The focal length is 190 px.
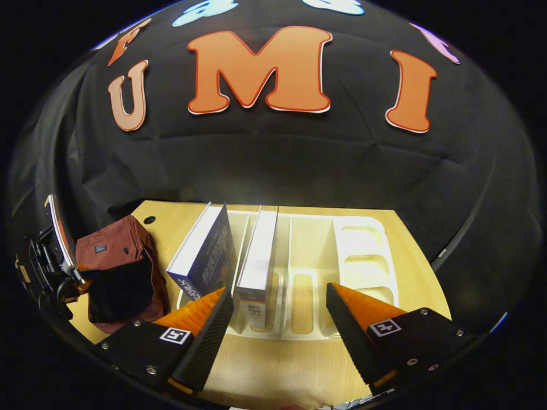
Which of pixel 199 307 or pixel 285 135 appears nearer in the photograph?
pixel 199 307

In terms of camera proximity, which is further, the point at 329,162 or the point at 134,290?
the point at 329,162

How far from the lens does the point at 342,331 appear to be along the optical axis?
0.285 feet

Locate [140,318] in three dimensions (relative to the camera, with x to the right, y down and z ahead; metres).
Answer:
(-0.290, 0.276, 0.240)

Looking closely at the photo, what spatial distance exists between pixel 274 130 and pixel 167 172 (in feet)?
1.311

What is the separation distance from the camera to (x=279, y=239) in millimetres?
363

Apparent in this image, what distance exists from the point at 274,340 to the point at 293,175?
475mm

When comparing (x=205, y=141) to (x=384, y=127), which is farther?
(x=205, y=141)

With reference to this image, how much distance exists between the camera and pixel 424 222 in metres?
0.554

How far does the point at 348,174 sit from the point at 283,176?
0.190 meters

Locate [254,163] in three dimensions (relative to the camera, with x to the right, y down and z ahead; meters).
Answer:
(-0.051, -0.133, 0.500)

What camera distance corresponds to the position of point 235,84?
327mm

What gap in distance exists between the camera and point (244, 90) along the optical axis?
13.33 inches

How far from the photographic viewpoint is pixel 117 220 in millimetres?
595

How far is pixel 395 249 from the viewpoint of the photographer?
0.459 metres

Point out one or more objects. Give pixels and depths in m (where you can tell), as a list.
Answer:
- schoolbag (116,253)
- white book (258,253): 0.193 m
- shelf (270,370)
- bookshelf (361,250): 0.266 m
- blue book (210,256): 0.227 m
- black cloth wall (270,165): 0.502 m

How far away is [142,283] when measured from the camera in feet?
1.024

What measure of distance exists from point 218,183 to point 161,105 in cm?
34.8
